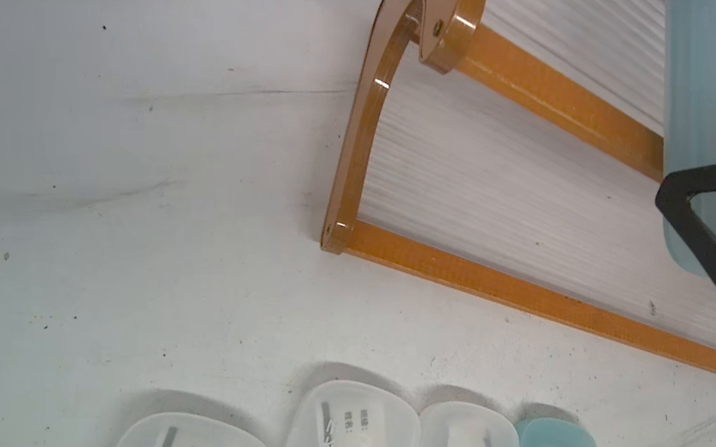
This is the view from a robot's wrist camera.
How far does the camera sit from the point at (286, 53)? 341 mm
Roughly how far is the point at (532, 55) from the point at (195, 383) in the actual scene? 234 mm
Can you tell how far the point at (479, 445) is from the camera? 308 mm
